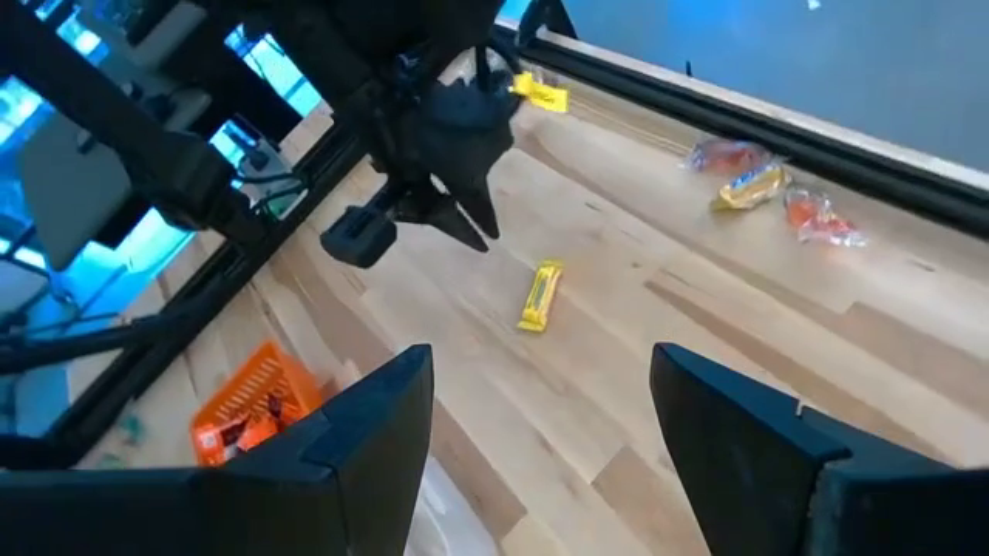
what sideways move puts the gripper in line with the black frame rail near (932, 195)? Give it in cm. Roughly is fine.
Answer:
26 centimetres to the right.
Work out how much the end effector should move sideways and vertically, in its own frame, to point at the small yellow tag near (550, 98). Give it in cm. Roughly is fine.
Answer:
The gripper should go 2 centimetres to the right and 5 centimetres up.
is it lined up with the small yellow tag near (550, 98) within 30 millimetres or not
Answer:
nope
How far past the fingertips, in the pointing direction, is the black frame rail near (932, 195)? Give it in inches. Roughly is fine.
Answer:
9 inches.
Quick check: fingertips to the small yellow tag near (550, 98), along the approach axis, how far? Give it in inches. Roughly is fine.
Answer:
Looks like 12 inches.
